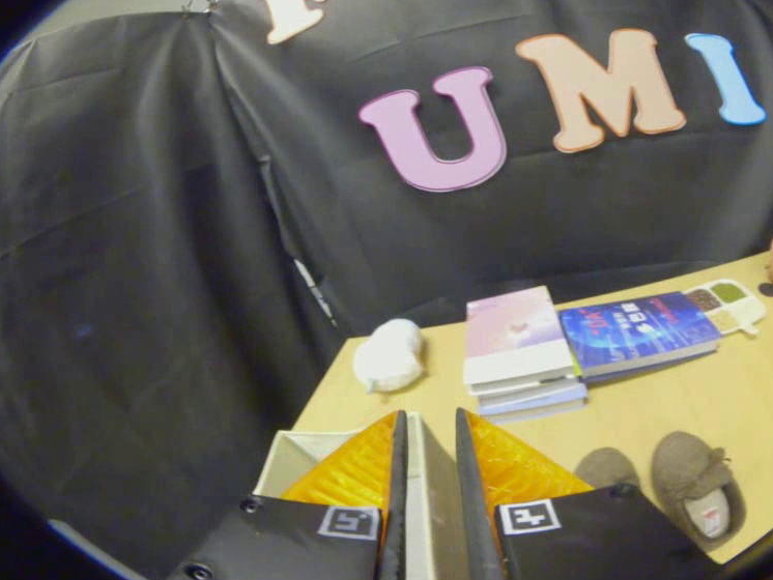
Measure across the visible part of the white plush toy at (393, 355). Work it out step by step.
Physical size ≈ 12.1 cm
Edges: (354, 357), (419, 355)
Size in pixels = √((419 - 354)² + (357 - 355)²) = 65 px
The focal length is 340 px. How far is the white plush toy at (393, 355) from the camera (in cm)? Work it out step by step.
Distance from the camera = focal length × physical size / size in pixels = 340 × 12.1 / 65 = 63.3 cm
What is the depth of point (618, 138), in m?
0.612
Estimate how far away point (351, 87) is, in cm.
66.1
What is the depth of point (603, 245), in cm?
77.1
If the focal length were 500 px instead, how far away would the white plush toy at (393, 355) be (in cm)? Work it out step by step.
Distance from the camera = focal length × physical size / size in pixels = 500 × 12.1 / 65 = 93.1 cm
